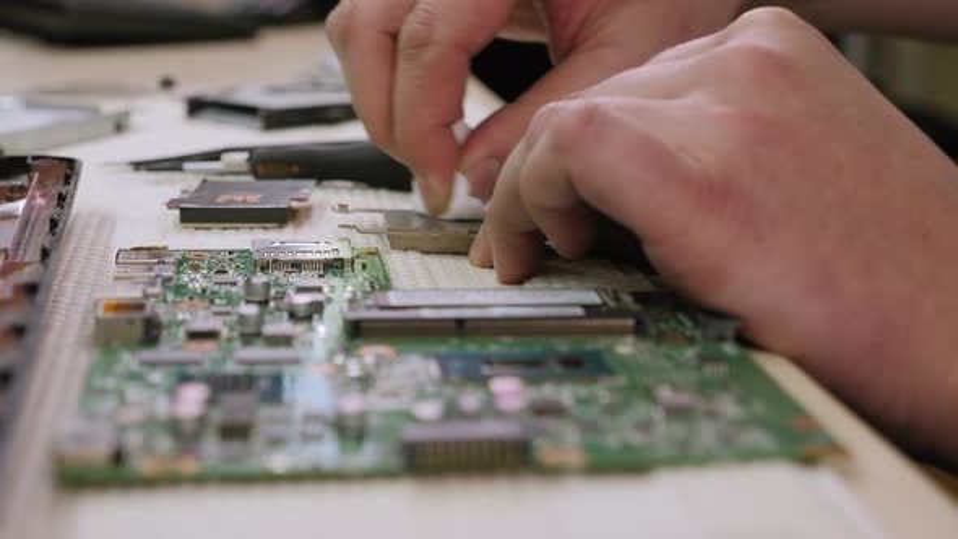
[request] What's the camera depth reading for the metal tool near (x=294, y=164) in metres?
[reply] 0.610 metres.
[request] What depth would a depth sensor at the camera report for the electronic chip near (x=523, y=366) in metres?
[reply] 0.396 metres.
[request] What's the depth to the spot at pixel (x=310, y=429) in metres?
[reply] 0.362 metres.
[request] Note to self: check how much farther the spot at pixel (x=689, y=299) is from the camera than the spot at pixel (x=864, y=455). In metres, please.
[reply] 0.067 metres.
